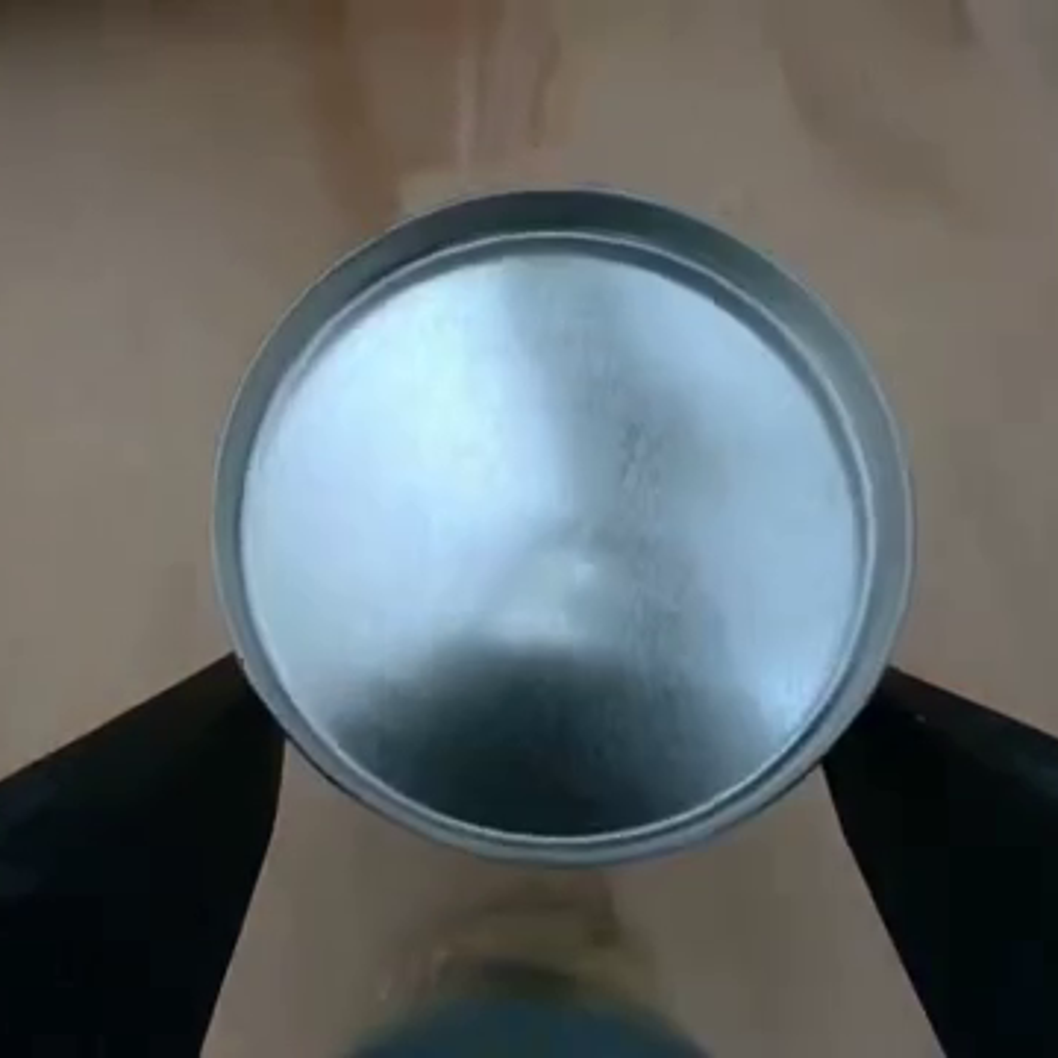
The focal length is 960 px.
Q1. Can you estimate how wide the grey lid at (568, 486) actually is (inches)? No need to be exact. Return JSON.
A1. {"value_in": 3}

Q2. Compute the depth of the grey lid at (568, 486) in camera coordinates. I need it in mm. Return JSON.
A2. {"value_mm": 101}

